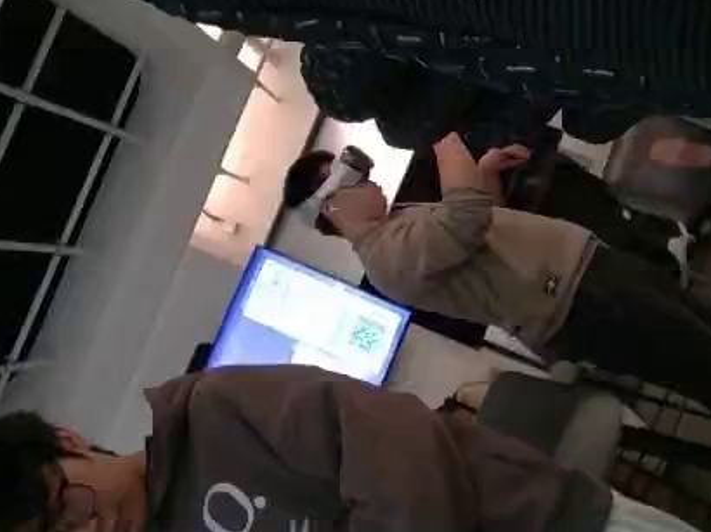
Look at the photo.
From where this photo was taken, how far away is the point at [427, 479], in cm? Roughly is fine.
74 centimeters
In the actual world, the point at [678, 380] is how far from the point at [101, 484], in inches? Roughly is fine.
44 inches
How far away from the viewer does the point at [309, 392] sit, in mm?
810 millimeters
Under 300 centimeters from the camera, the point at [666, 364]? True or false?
true
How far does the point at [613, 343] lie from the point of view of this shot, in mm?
1382 millimeters
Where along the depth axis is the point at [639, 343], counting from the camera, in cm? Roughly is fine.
137 centimeters
